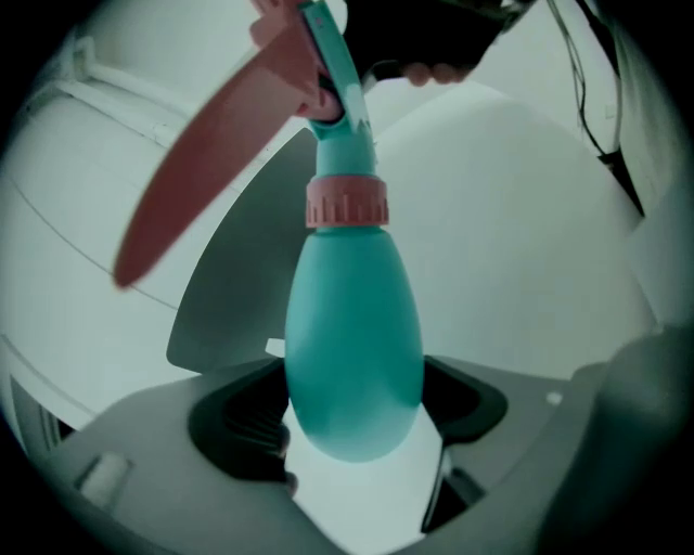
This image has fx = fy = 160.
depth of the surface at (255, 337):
30.8 cm
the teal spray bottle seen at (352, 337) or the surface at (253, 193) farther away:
the surface at (253, 193)
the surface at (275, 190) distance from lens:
37.8 cm
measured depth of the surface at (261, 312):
32.8 cm
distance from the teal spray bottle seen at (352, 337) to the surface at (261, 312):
33.0 cm
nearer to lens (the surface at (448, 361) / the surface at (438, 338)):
the surface at (448, 361)
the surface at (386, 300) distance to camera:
7.0 cm
